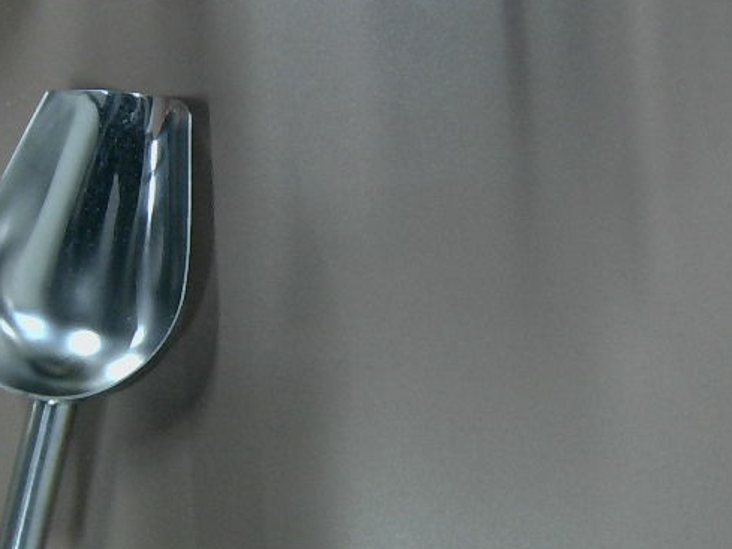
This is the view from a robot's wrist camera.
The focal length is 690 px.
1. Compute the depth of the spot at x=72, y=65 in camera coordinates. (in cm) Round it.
35
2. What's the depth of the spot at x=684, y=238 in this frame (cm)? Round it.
30
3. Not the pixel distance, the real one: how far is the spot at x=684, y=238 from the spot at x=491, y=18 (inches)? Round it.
5
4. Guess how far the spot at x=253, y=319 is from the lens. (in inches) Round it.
13
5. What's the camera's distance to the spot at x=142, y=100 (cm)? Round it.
31
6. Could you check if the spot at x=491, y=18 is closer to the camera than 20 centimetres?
Nope
